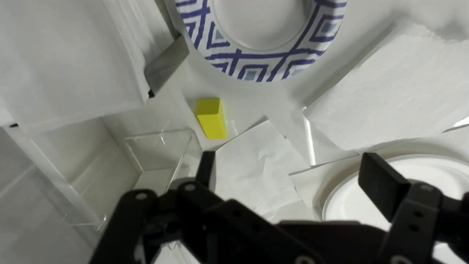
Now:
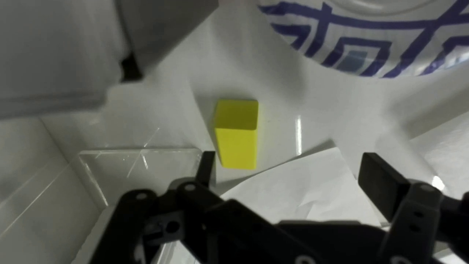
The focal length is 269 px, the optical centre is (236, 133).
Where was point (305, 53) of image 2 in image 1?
[228, 74]
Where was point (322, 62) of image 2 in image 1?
[237, 78]
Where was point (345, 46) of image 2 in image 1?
[246, 69]
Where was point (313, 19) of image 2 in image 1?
[230, 58]
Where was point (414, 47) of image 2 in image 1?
[277, 66]
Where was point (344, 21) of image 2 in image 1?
[247, 56]
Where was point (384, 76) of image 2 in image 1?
[266, 81]
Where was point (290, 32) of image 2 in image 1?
[219, 66]
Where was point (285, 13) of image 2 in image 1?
[214, 59]
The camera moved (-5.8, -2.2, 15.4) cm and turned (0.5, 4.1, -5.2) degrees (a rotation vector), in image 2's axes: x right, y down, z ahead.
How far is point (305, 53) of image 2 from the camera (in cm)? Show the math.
Same point in image 1: (228, 74)
Lens distortion: small
With the camera's turn undone = (228, 74) rotated by (-0.5, -4.1, 5.2) degrees = (214, 75)
Parallax in x = 214 − 305 = -91 px
Pixels from centre = 214 − 236 = -22 px
Depth = (focal length × move right − pixels from centre × move ahead) ÷ parallax = (269 × (-5.8) − (-22) × 15.4) ÷ (-91) = (-1560.2 − (-338.8)) ÷ (-91) = -1221.4 ÷ (-91) = 13.4 cm
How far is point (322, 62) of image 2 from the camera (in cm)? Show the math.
Same point in image 1: (237, 78)
Lens distortion: small
With the camera's turn undone = (237, 78) rotated by (-0.5, -4.1, 5.2) degrees = (223, 80)
Parallax in x = 223 − 322 = -99 px
Pixels from centre = 223 − 236 = -13 px
Depth = (focal length × move right − pixels from centre × move ahead) ÷ parallax = (269 × (-5.8) − (-13) × 15.4) ÷ (-99) = (-1560.2 − (-200.2)) ÷ (-99) = -1360 ÷ (-99) = 13.7 cm
